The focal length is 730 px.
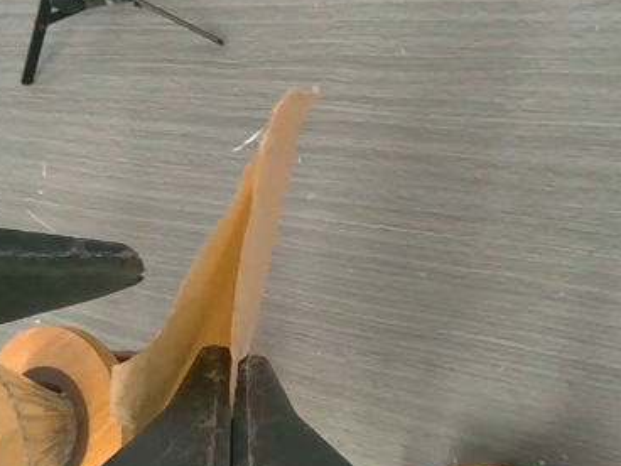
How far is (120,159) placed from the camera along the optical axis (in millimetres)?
532

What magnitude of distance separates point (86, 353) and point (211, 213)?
0.172 metres

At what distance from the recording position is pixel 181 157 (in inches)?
19.94

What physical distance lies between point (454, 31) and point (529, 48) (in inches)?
1.72

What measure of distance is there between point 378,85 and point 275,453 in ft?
1.244

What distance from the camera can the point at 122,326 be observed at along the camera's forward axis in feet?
1.673

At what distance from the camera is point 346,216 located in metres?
0.445

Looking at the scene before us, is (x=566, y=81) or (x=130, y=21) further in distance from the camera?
(x=130, y=21)

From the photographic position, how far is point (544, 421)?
0.379 m

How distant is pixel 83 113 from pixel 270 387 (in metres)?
0.480

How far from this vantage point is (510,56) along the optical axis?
1.365 feet

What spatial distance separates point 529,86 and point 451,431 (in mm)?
191

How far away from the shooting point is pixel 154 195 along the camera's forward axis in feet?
1.684

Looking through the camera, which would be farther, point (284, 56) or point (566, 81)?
point (284, 56)

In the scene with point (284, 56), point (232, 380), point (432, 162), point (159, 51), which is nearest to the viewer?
point (232, 380)

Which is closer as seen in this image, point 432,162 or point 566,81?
point 566,81

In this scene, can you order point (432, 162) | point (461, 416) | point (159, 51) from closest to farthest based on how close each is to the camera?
point (461, 416)
point (432, 162)
point (159, 51)

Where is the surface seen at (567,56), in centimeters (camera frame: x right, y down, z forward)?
(13.4, -9.2, 40.3)

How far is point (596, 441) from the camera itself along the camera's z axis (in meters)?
0.368

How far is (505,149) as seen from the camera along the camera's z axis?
410 millimetres

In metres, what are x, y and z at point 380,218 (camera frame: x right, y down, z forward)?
(0.040, -0.008, 0.435)

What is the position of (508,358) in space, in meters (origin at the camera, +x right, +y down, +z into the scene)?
(0.104, 0.067, 0.392)
